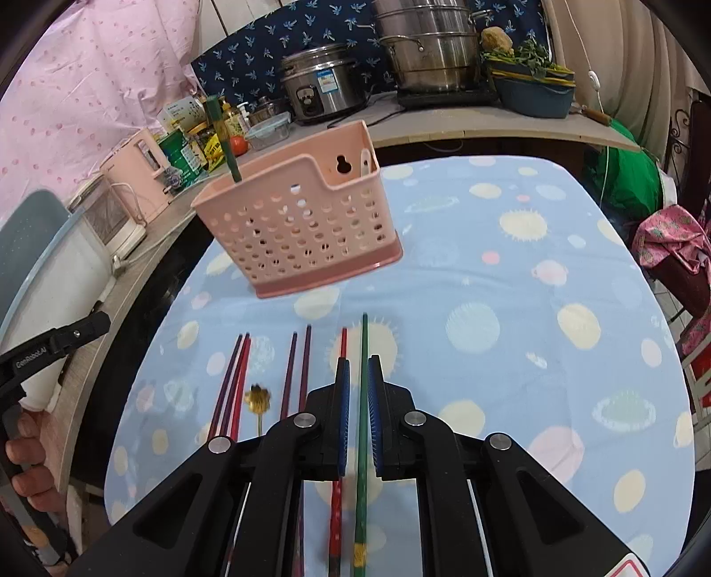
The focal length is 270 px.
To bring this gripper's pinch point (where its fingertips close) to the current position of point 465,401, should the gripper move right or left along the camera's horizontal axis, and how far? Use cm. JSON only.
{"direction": "right", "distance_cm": 8.0}

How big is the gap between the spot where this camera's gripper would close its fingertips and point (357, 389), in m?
0.098

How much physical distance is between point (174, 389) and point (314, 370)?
0.653ft

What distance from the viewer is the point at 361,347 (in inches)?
9.54

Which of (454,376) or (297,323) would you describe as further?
(297,323)

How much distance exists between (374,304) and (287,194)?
0.132 metres

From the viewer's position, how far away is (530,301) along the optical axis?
0.706 feet

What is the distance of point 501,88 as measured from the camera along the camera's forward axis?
470mm

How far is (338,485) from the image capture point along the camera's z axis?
0.170 metres

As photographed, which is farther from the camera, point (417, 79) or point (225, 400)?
point (417, 79)

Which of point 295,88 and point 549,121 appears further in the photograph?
point 295,88

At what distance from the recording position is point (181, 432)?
0.766 ft

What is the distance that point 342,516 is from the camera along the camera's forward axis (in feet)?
0.502

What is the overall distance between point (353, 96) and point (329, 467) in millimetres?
926

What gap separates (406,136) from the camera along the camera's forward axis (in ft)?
1.577

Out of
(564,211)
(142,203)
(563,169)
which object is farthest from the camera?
(142,203)

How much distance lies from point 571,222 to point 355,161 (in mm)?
276

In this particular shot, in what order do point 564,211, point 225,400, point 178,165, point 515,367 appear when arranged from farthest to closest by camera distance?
1. point 178,165
2. point 564,211
3. point 225,400
4. point 515,367

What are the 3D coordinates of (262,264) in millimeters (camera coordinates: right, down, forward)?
(-107, -38, 296)

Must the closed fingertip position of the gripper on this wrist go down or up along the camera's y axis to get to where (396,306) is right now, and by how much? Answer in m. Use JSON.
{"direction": "up", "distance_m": 0.028}

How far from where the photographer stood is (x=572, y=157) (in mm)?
489

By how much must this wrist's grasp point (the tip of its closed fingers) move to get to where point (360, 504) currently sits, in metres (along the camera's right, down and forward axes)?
(0.001, 0.111, 0.027)

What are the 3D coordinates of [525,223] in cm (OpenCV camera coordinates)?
(20.3, -9.1, 27.8)

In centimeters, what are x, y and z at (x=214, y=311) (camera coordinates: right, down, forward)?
(-19.7, 1.8, 34.4)

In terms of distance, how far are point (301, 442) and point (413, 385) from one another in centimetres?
15.3

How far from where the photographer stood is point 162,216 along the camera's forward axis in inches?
22.13

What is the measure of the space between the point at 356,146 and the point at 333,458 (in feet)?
0.902
